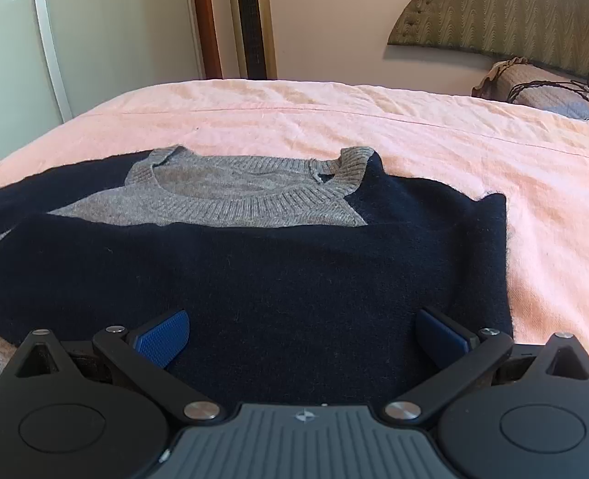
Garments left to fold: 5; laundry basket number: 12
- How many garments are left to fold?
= 5 garments
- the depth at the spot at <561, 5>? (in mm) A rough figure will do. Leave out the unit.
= 635
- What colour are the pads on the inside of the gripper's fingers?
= Blue
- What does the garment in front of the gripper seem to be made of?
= It seems to be made of soft knitted fabric.
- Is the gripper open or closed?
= Open
